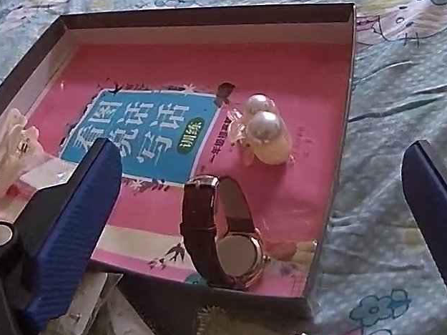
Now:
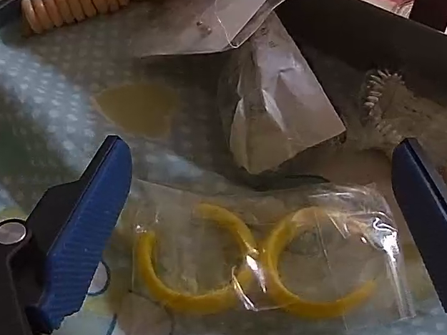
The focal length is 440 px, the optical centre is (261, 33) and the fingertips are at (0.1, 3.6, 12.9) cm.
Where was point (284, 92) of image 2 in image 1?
out of view
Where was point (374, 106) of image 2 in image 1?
[202, 334]
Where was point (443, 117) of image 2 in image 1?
[251, 332]
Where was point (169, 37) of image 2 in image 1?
[59, 324]
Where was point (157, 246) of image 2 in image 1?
out of view
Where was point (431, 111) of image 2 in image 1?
[242, 329]
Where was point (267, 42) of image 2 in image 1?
[116, 314]
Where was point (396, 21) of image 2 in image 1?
[190, 288]
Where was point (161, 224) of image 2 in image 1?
out of view
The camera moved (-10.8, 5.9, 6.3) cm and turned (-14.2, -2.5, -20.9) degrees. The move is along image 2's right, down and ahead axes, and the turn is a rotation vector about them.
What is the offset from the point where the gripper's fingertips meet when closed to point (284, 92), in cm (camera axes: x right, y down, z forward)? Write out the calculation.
In image 1: out of view, so can't triangulate
Depth by eye ≈ 14.6 cm
Right of the camera = (x − centre x) × depth / focal length = (284 − 261) × 14.6 / 440 = 0.8 cm
Down from the camera = (y − centre y) × depth / focal length = (92 − 33) × 14.6 / 440 = 2.0 cm
From the fingertips = (right, down, depth) − fingertips = (0.8, 2.0, 14.6) − (0.1, 3.6, 12.9) = (0.7, -1.6, 1.7) cm
Would the fingertips close on that exact spot? no
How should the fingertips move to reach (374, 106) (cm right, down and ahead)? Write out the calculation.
In image 1: (202, 334)
Lens distortion: too large to triangulate
Depth by eye ≈ 15.7 cm
Right of the camera ≈ 4.2 cm
Down from the camera ≈ 2.7 cm
From the fingertips = (right, down, depth) − fingertips = (4.2, 2.7, 15.7) − (0.1, 3.6, 12.9) = (4.1, -0.9, 2.8) cm
Would the fingertips close on that exact spot? no
